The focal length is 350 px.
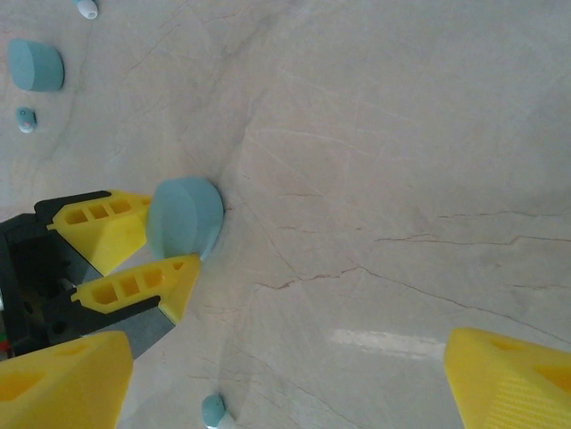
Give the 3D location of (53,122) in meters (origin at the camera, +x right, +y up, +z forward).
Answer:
(-0.217, 0.089, 0.332)

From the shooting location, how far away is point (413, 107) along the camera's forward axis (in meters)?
0.131

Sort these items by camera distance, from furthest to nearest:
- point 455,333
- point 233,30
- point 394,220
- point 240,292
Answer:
point 240,292, point 233,30, point 394,220, point 455,333

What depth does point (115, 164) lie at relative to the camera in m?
0.274

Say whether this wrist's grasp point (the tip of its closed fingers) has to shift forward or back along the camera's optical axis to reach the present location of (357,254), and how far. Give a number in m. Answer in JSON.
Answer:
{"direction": "forward", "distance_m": 0.064}

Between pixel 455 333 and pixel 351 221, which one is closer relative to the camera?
pixel 455 333

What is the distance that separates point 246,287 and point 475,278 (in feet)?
0.399

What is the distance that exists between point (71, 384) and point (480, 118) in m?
0.137

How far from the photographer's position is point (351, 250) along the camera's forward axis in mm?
158

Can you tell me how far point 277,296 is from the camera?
19.2 centimetres

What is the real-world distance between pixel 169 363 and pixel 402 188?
0.775ft

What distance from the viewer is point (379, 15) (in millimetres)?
132

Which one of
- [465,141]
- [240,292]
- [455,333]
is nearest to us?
[455,333]

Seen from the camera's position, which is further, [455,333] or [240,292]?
[240,292]

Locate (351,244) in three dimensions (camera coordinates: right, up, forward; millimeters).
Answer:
(32, -13, 157)

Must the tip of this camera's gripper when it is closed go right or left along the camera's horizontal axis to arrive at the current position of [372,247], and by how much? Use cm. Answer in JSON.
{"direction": "right", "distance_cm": 3.8}

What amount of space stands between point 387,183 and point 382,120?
0.99 inches

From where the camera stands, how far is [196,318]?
0.244m

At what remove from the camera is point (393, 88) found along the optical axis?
13.4cm

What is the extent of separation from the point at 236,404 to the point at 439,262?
0.563 feet

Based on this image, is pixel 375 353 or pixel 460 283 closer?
pixel 460 283

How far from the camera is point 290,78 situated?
161mm

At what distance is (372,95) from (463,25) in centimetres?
3.7

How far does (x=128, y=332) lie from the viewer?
168 mm

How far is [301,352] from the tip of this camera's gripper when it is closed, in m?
0.104

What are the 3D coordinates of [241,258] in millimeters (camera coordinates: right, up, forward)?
(-23, -25, 204)

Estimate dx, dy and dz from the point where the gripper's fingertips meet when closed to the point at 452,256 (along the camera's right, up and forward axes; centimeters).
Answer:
(6.3, 2.0, 3.9)
